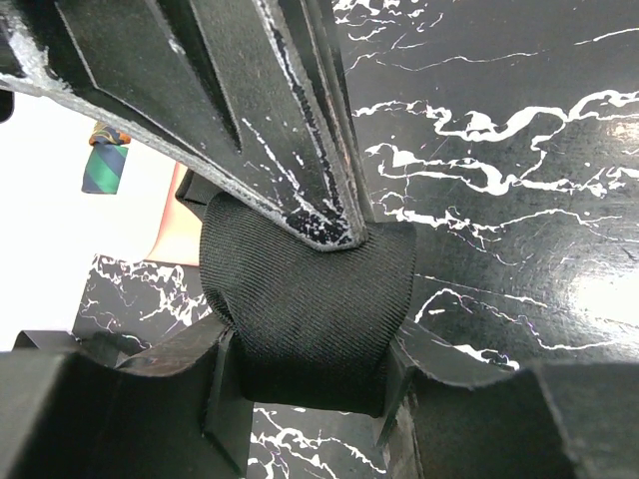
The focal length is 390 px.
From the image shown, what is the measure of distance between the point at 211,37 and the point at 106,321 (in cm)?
52.1

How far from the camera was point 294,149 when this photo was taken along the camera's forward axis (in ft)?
0.287

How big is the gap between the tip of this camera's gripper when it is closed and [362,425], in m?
0.184

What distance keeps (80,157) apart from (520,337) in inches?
20.12

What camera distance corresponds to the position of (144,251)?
350mm

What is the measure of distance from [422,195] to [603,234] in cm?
11.8

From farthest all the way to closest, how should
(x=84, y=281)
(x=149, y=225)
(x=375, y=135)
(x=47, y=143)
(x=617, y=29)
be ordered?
1. (x=84, y=281)
2. (x=47, y=143)
3. (x=149, y=225)
4. (x=375, y=135)
5. (x=617, y=29)

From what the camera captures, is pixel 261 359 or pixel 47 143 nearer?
pixel 261 359

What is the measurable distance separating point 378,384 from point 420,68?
0.967 ft

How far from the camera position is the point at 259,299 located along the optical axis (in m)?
0.096

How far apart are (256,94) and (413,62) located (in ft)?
0.942

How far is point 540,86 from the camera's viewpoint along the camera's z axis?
26.6 centimetres

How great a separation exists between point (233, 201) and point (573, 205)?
0.744 feet

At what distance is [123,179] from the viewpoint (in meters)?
0.421

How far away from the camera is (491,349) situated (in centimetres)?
8.7

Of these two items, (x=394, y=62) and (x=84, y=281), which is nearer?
(x=394, y=62)

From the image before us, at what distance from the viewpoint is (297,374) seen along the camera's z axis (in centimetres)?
9.8

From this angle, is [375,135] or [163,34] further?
[375,135]

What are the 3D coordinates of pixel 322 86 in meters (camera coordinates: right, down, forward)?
(0.000, -0.033, 0.081)

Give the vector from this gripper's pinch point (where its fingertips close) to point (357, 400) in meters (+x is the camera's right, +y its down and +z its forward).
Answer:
(0.012, 0.023, -0.046)

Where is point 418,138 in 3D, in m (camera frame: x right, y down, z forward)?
(0.078, -0.084, 0.310)

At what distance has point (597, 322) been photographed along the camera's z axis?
223 millimetres

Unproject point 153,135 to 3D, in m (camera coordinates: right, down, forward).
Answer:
(-0.040, -0.026, 0.092)

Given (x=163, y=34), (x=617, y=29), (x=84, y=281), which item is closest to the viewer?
(x=163, y=34)

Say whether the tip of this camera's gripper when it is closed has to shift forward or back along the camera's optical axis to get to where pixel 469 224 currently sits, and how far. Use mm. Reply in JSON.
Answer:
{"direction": "forward", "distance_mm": 125}

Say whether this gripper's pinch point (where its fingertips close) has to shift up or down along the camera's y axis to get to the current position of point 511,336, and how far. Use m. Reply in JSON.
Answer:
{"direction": "down", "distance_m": 0.040}

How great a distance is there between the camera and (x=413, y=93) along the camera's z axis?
32.1cm
